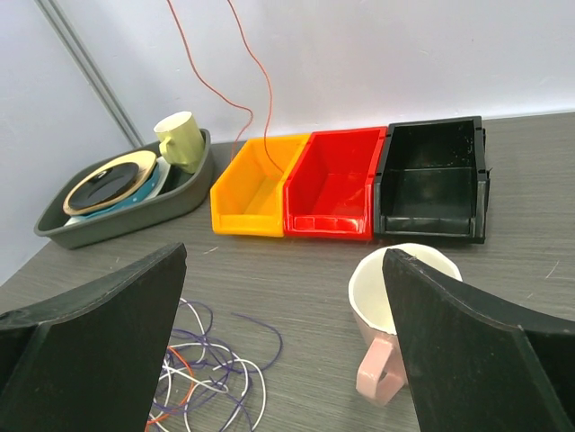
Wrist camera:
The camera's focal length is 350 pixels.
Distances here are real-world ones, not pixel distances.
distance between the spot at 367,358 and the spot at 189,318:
283 mm.
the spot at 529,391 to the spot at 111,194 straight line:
698 mm.
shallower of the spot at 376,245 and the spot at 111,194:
The spot at 376,245.
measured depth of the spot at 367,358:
243 mm.
